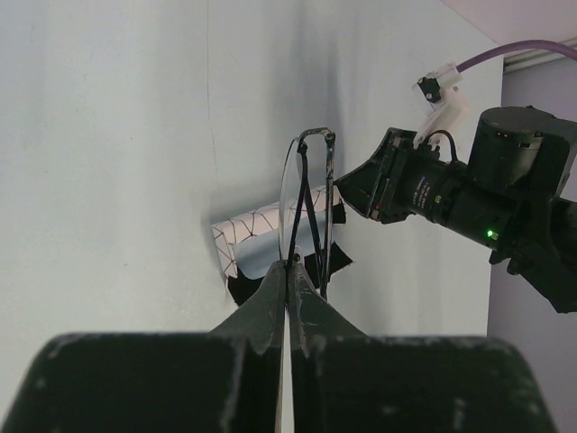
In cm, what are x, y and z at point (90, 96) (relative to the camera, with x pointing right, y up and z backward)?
(-16.4, 10.0, -28.5)

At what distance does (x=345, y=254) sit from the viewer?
1.533 feet

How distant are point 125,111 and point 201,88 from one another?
0.076m

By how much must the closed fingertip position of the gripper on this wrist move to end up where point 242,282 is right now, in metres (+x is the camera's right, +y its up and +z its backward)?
(-0.050, -0.050, -0.228)

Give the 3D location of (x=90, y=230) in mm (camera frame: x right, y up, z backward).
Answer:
(-167, -9, -290)

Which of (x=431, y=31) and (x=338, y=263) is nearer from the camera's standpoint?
(x=338, y=263)

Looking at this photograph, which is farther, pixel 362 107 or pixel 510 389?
pixel 362 107

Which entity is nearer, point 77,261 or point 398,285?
point 77,261

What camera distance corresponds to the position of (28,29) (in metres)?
0.258

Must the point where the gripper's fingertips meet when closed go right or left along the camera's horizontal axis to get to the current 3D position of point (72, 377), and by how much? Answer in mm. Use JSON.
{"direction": "left", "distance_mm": 18}

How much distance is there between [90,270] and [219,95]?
202 millimetres

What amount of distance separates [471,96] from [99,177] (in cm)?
66.3

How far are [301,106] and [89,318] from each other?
1.015ft

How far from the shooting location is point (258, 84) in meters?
0.381

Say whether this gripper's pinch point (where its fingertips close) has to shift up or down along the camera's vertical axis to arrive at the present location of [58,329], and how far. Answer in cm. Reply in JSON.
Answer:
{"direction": "down", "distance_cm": 7.1}

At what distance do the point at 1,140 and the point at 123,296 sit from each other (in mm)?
150

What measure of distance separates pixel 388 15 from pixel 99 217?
1.539 ft

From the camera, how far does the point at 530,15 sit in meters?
0.622

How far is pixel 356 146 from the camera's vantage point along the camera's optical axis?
0.480 meters

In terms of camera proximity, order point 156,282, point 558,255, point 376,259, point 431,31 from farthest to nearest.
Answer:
1. point 431,31
2. point 376,259
3. point 156,282
4. point 558,255

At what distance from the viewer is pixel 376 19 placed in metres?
0.490

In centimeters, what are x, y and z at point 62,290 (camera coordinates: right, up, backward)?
(-18.4, -5.7, -28.0)

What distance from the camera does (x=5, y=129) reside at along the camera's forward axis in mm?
254

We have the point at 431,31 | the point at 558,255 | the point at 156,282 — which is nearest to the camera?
the point at 558,255

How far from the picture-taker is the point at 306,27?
41.5cm

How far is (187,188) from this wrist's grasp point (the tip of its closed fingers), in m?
0.219

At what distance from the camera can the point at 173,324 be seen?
33.8 centimetres
